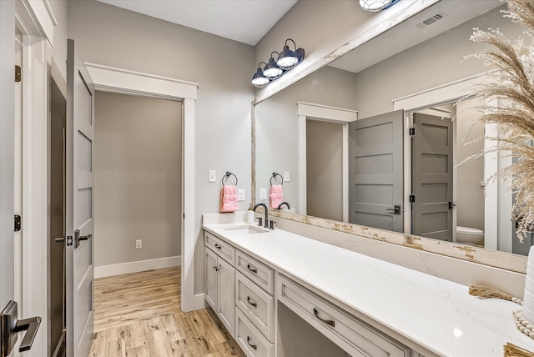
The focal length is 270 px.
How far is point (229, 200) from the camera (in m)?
2.762
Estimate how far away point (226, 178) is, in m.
2.795
